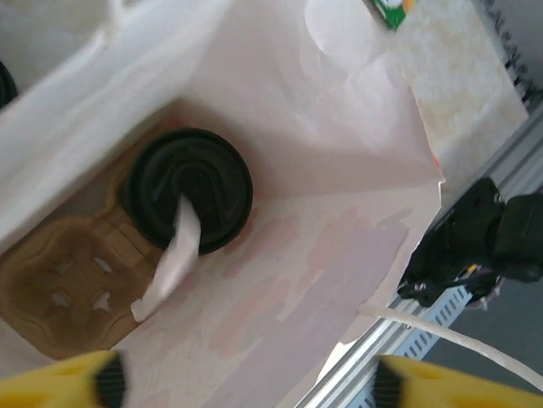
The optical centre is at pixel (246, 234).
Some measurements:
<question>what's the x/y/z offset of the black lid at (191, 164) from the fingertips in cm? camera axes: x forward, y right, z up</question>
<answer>(15.5, -3.7, 8.0)</answer>
